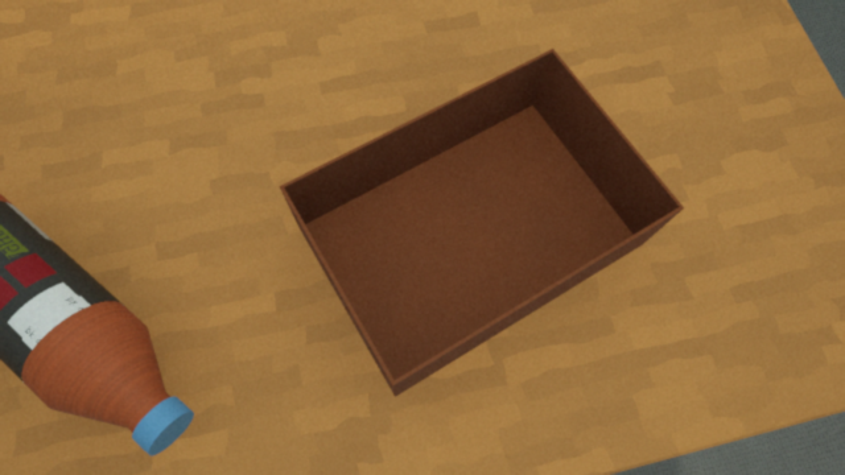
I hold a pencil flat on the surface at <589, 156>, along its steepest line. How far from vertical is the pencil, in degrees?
0

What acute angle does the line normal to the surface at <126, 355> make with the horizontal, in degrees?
42

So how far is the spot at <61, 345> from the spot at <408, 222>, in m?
0.216

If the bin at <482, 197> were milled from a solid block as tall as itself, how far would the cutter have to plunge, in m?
0.062

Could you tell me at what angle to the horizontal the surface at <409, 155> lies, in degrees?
90

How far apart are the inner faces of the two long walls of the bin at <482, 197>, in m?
0.130

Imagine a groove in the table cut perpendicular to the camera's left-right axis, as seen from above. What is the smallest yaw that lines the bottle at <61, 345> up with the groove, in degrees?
56

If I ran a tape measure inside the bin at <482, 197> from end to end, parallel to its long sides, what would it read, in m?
0.196

